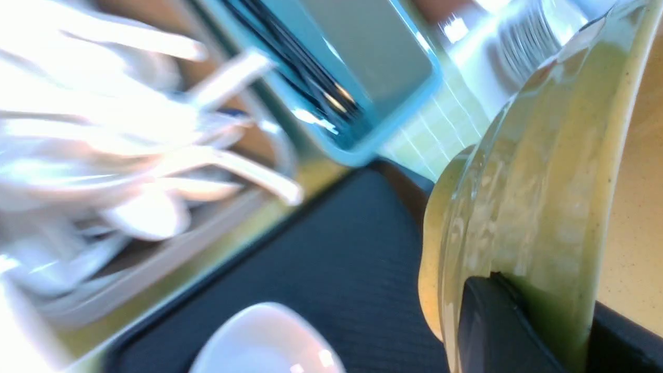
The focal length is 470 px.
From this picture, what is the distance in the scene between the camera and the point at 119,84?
1.075ft

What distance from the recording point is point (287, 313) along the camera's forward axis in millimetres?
406

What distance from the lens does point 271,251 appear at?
449 mm

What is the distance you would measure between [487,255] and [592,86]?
4.5 cm

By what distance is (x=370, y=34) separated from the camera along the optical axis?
1.913ft

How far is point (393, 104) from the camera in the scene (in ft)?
1.810

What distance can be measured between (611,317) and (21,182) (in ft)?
1.028

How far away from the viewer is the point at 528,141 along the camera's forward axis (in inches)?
4.13

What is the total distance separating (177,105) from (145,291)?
0.497ft

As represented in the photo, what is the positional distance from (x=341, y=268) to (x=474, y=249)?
1.226 ft

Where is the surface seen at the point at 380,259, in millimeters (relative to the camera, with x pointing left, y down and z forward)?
(-54, 81, 519)

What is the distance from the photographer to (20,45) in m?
0.308

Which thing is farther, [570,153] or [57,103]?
[57,103]

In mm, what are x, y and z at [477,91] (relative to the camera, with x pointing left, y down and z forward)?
(-233, -153, 758)

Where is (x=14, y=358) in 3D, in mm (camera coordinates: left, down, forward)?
(212, 115, 315)

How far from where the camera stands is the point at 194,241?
315mm

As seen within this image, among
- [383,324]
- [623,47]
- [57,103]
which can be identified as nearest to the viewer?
[623,47]

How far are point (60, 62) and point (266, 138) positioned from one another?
154 mm

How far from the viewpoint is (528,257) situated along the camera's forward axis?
9.8cm

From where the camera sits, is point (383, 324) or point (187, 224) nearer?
point (187, 224)

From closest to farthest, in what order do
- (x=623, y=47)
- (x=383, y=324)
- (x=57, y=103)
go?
1. (x=623, y=47)
2. (x=57, y=103)
3. (x=383, y=324)

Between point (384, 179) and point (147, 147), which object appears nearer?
point (147, 147)

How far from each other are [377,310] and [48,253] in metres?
0.307
